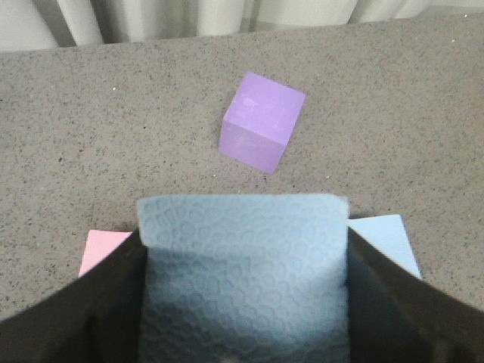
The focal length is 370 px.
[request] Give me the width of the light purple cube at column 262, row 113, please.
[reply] 5.8 centimetres
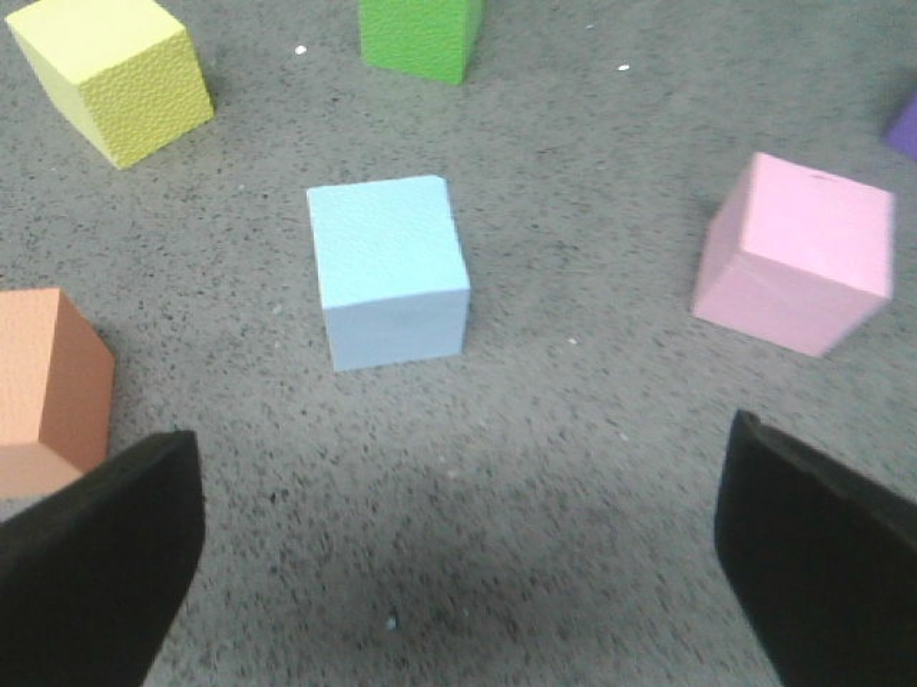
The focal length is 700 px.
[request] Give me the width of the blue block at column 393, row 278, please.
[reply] 5.8 centimetres
